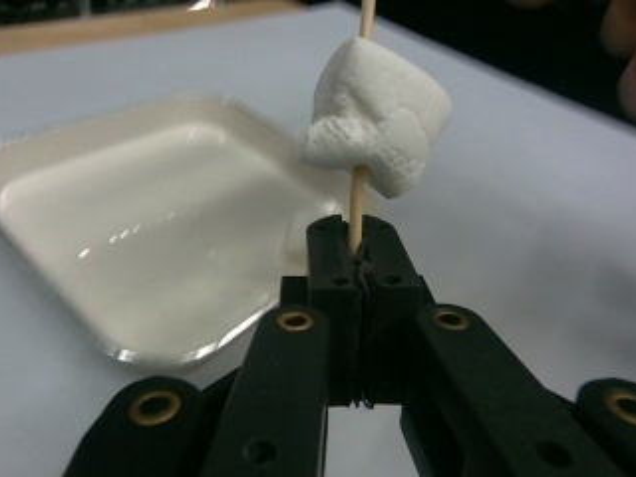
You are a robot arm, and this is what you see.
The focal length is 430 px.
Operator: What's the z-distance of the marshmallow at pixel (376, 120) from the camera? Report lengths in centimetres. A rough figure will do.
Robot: 10
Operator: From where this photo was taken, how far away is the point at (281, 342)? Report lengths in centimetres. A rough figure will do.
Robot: 7
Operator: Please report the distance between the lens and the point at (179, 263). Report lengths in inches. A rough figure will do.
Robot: 7
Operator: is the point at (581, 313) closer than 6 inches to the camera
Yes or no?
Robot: No
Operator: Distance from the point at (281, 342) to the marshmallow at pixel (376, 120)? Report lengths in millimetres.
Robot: 57
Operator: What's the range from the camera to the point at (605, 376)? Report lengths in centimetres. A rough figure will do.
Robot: 20
